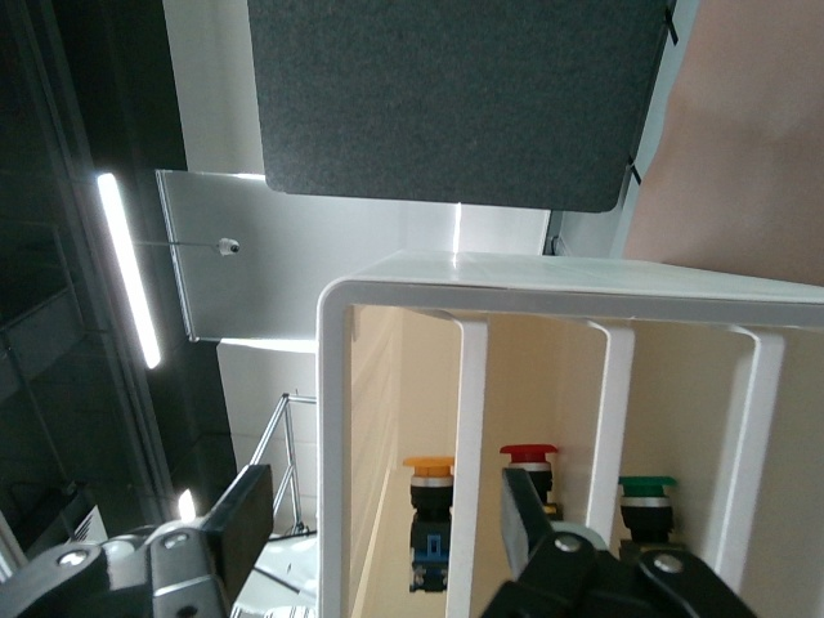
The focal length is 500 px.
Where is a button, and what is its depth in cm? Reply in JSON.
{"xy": [430, 522], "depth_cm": 30.6}
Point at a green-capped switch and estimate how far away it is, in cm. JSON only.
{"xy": [644, 501], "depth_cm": 29.7}
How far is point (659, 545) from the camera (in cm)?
28.8
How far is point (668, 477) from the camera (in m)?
0.30
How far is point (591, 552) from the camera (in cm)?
10.7
